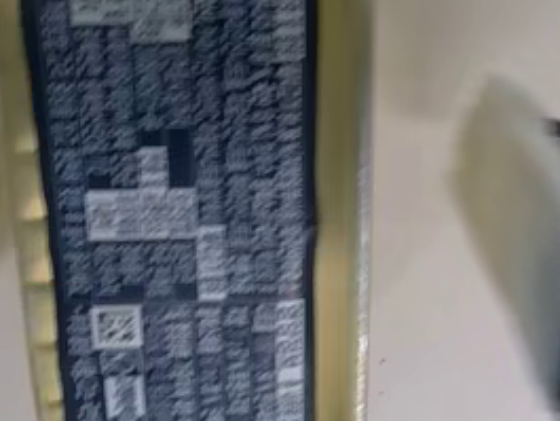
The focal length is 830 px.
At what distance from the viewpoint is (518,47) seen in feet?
0.524

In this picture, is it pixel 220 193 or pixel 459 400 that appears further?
pixel 459 400

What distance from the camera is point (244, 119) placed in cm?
11.1

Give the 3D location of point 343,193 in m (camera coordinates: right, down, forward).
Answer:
(0.009, -0.002, 0.116)

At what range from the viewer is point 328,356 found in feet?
0.417

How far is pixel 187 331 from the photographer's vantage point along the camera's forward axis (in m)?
0.123

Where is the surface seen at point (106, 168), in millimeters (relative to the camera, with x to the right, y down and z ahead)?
(-23, -6, 113)

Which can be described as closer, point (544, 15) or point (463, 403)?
point (544, 15)

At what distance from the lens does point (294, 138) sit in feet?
0.367

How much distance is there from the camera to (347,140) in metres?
0.113

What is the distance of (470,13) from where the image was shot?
0.512ft

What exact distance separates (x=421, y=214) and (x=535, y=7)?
0.047 metres

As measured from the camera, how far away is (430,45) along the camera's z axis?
0.158m

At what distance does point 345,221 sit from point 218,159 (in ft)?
0.066

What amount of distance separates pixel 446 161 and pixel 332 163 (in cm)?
5.9

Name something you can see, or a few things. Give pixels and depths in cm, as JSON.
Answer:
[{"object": "can", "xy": [170, 210], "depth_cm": 11.6}]

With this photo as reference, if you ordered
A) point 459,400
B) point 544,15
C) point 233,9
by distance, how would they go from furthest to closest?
point 459,400
point 544,15
point 233,9
